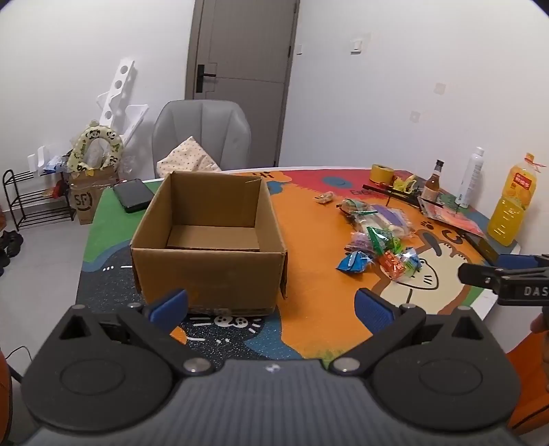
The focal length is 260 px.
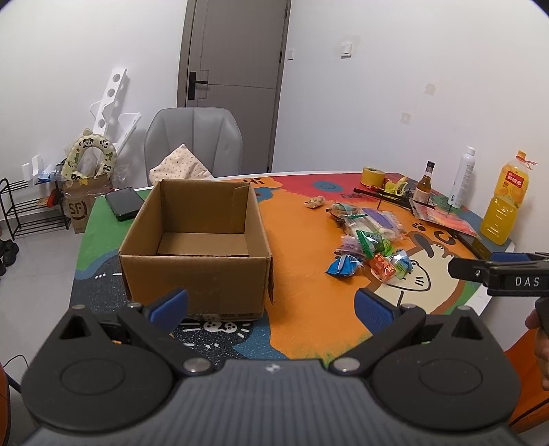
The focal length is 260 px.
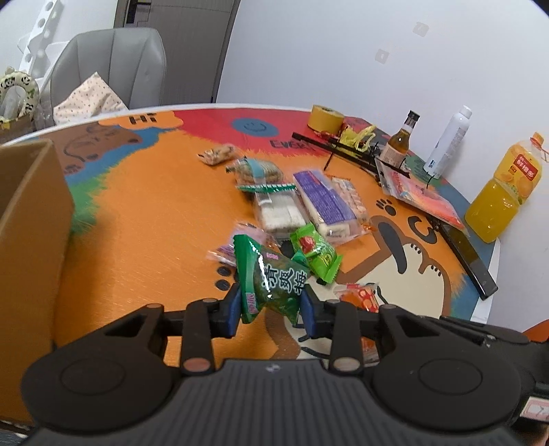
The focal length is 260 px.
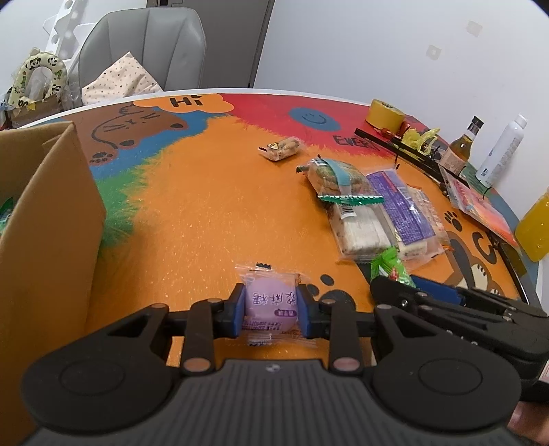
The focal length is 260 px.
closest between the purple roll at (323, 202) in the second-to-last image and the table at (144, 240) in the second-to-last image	The table.
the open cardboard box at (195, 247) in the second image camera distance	0.4 m.
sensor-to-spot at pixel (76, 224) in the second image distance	1.5 m.
